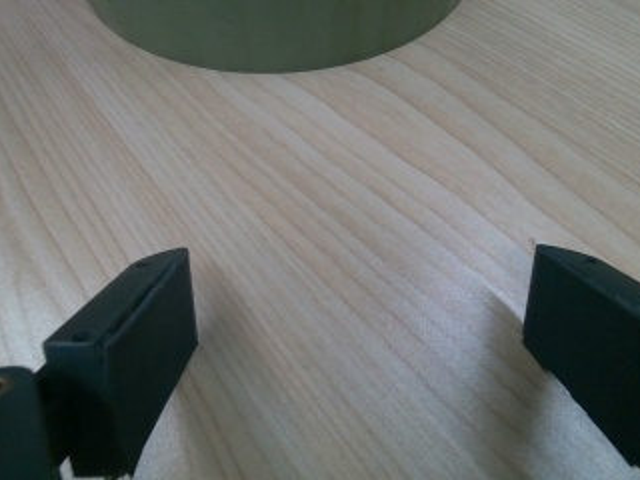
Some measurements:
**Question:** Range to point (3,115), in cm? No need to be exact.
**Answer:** approximately 14 cm

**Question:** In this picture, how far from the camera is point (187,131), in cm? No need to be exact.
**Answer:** approximately 13 cm

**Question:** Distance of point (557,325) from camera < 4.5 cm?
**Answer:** no

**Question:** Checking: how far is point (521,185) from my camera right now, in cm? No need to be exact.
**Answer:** approximately 12 cm

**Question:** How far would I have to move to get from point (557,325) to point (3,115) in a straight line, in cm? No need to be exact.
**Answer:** approximately 16 cm

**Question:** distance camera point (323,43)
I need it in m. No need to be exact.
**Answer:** approximately 0.14 m

